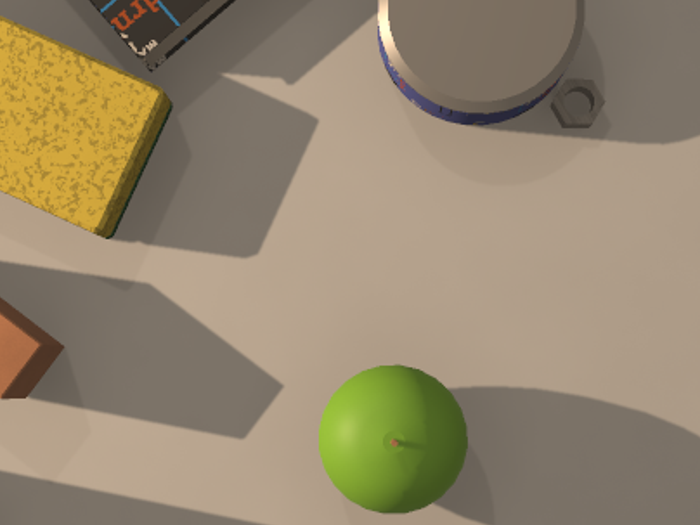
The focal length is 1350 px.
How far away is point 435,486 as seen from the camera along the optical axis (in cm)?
53.4

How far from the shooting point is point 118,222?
0.588 m

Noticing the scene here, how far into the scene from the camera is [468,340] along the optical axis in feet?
1.921

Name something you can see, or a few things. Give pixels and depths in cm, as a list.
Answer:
- nut [584, 89]: 58.6 cm
- sponge [30, 116]: 56.7 cm
- can [479, 16]: 56.2 cm

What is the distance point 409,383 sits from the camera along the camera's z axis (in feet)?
1.763

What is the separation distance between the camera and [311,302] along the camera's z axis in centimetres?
58.8

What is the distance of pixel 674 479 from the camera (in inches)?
22.80

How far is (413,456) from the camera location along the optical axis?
1.728ft
